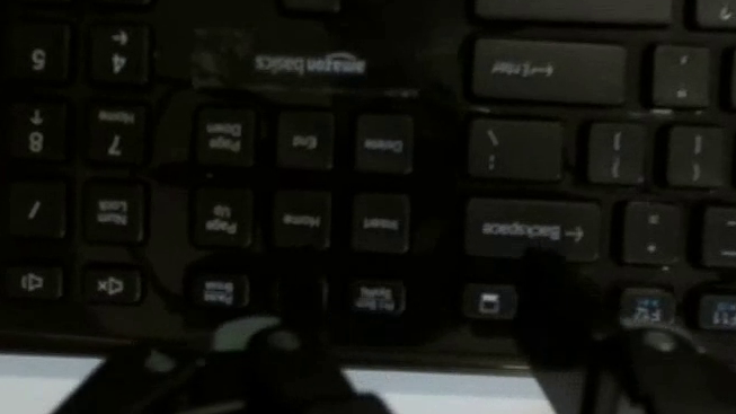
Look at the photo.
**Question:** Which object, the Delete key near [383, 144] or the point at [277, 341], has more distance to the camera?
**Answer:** Delete key near [383, 144]

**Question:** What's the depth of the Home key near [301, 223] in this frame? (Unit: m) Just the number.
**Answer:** 0.200

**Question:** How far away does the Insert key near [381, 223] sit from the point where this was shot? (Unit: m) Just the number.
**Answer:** 0.202

